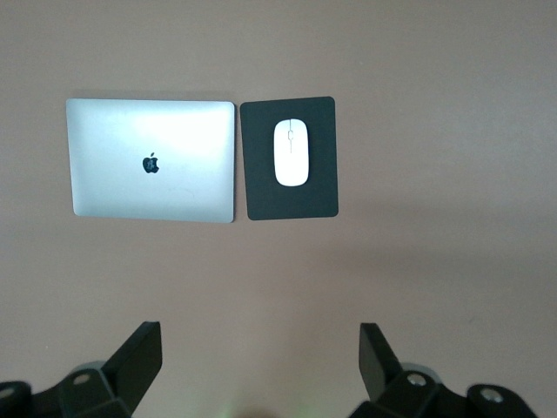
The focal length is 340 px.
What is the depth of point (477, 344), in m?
0.64
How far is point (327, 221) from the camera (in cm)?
61.2
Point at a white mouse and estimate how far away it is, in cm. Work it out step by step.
Pixel: (291, 131)
Opposite edges: (291, 119), (291, 185)
Size in the image = 185 - 119 = 66 px
Actual size: about 11.3 cm
Depth = focal length * actual size / size in the image = 340 * 11.3 / 66 = 58.2 cm
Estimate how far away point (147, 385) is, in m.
0.14
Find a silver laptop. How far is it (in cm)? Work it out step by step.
Pixel: (150, 158)
Opposite edges: (69, 158), (233, 162)
Size in the image = sqrt((233 - 69)^2 + (162 - 158)^2) = 164 px
Actual size: about 30.6 cm
Depth = focal length * actual size / size in the image = 340 * 30.6 / 164 = 63.4 cm
